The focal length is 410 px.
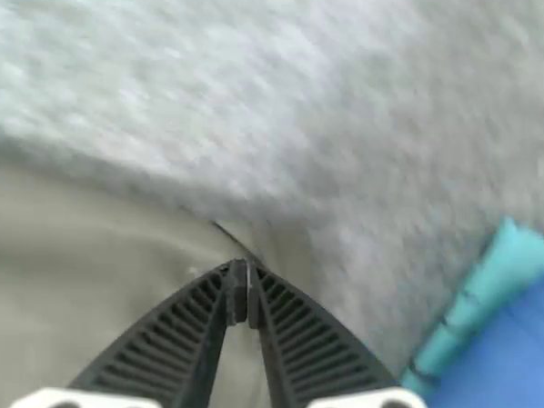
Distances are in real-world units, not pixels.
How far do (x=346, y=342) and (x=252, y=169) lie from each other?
8.0cm

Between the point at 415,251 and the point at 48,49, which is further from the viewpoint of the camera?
the point at 415,251

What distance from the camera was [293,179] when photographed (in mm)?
158

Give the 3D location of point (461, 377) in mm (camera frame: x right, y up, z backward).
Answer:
(69, -64, -150)

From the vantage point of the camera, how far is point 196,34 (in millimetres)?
144

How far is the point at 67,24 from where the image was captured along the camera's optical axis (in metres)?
0.14

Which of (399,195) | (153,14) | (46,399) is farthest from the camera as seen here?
(399,195)

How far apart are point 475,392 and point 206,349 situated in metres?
0.10

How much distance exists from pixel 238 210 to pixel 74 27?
3.34 inches

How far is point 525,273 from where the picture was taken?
154mm

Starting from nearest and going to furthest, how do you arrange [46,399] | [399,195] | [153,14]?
[46,399], [153,14], [399,195]

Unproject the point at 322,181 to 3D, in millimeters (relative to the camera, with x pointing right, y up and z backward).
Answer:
(20, 9, -159)

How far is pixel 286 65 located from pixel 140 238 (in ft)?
0.27

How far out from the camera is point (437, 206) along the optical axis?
165 mm

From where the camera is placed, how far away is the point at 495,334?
14.6 cm

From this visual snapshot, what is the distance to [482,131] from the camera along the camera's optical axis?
159 millimetres

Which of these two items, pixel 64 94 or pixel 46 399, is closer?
pixel 46 399

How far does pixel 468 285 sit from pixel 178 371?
0.417 feet

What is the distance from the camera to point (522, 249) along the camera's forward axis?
155mm

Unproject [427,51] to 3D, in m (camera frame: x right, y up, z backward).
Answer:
(0.057, 0.056, -0.151)

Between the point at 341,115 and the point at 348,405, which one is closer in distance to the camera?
the point at 348,405

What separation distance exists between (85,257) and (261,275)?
7.2cm

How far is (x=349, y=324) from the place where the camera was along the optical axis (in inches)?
6.82
